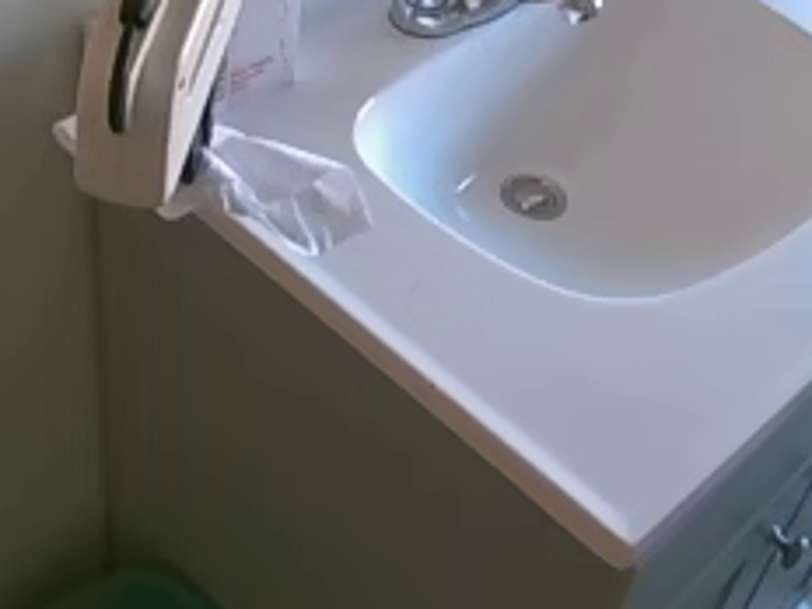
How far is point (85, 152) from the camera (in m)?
0.513
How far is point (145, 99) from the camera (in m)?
0.492
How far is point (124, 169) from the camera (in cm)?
51.6
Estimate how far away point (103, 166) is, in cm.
51.6
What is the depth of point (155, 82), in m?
0.489
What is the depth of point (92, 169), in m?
0.519
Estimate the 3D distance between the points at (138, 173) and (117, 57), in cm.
5.9
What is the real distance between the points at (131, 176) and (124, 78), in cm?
5.4
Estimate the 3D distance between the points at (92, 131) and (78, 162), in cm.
1.9
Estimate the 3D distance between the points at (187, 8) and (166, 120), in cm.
4.2
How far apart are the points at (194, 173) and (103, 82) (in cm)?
17.2
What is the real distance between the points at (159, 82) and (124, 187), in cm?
5.4
